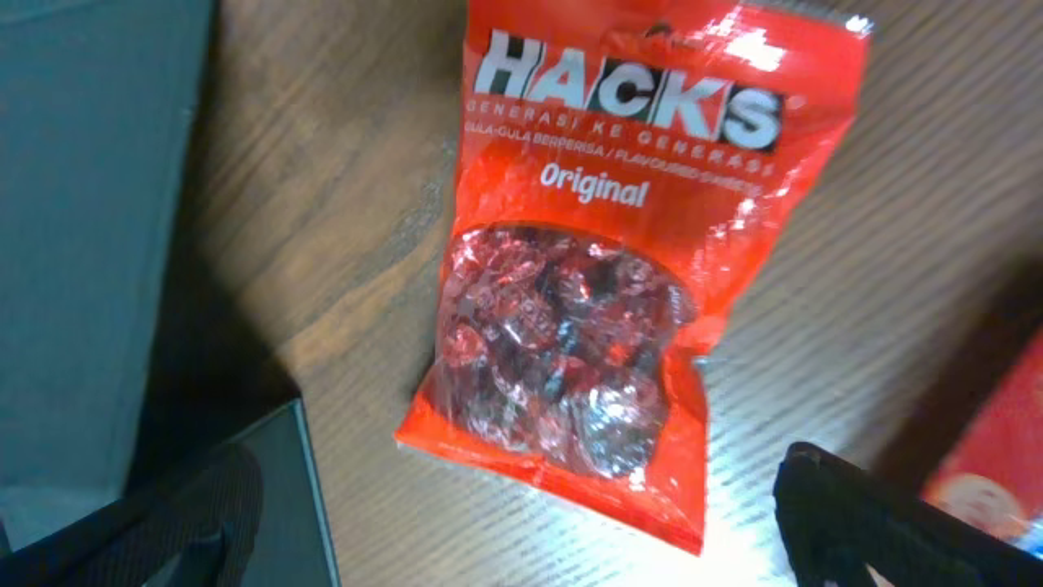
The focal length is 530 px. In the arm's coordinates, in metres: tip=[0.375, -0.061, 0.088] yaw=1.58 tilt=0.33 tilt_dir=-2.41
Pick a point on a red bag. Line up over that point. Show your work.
Red bag: at (660, 111)
Spot straight below the gripper: (566, 370)
Error right in the picture ≈ 0.024 m
Error up in the picture ≈ 0.074 m
Picture right, in the arm's axes = (cos(yaw), sin(yaw)) = (cos(1.58), sin(1.58)) = (-0.009, 1.000)
Picture up, in the arm's axes = (-sin(yaw), cos(yaw)) = (-1.000, -0.009)
Move = error right × picture right + error up × picture up = 0.024 × (-0.009, 1.000) + 0.074 × (-1.000, -0.009) = (-0.074, 0.023) m
Goal = tip + move = (0.375, -0.061) + (-0.074, 0.023) = (0.301, -0.038) m
Distance to move = √((-0.074)² + 0.023²) = 0.077 m
Lined up to begin with (within 0.02 m)? 0.077 ≥ 0.02, so no
